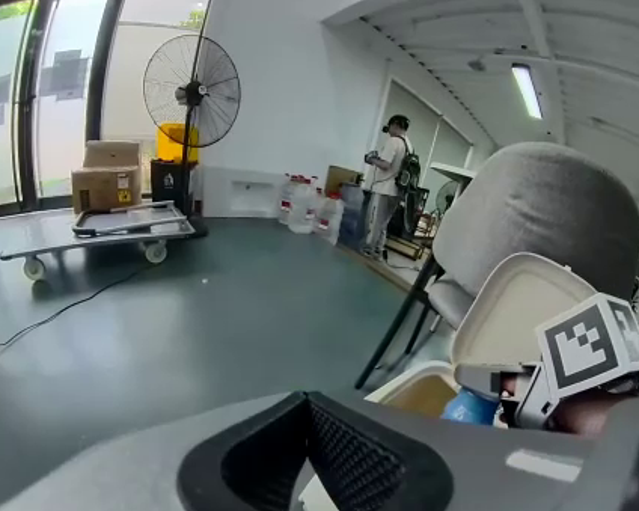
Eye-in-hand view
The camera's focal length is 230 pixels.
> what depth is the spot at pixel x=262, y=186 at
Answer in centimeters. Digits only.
252
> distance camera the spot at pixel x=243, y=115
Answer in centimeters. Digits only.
218
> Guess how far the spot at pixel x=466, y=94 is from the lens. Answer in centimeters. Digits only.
339
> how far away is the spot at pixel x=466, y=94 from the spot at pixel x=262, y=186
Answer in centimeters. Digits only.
404
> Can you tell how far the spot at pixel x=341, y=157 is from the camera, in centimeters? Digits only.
310
